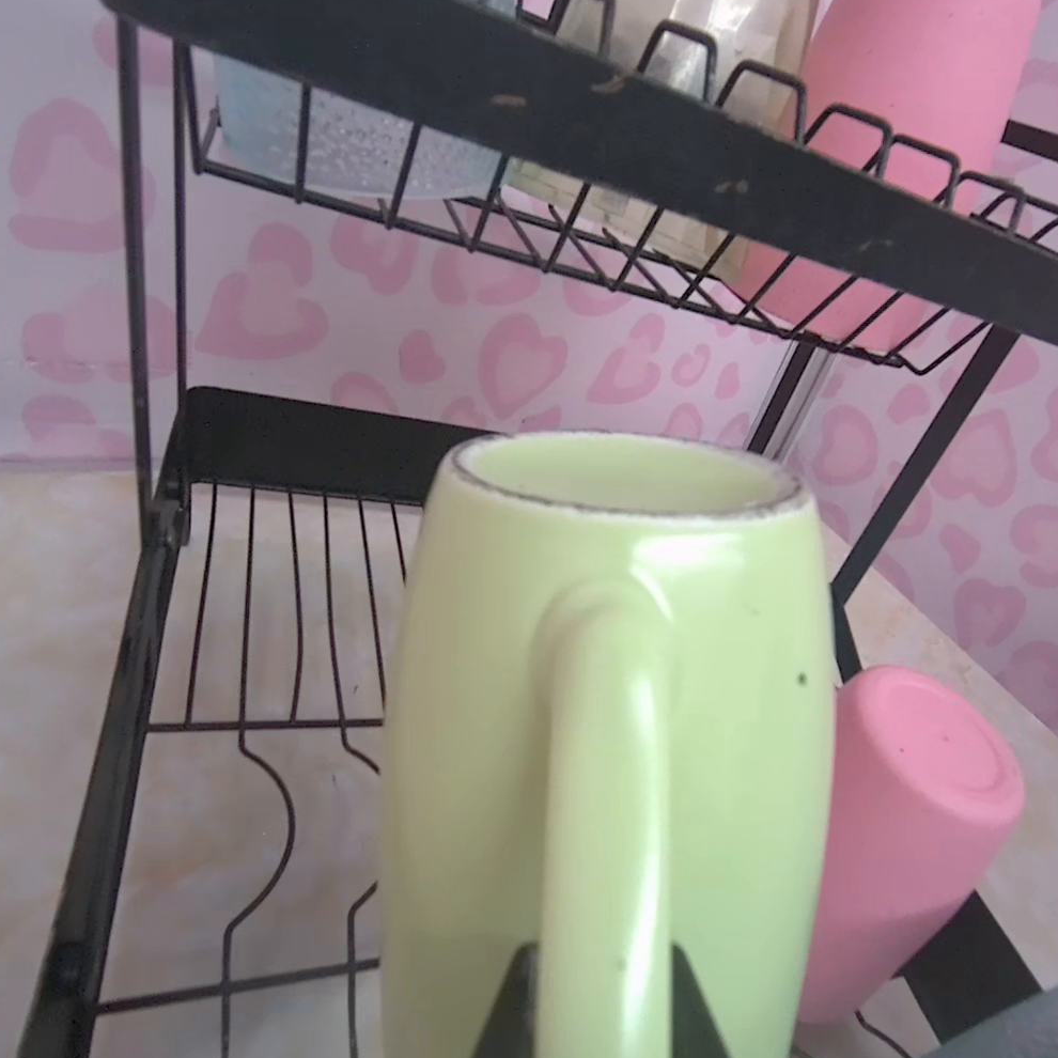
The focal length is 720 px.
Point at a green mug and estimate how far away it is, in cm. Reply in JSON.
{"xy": [611, 703], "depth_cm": 7.9}
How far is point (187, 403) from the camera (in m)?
0.326
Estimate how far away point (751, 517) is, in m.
0.092
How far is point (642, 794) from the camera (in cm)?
7.6
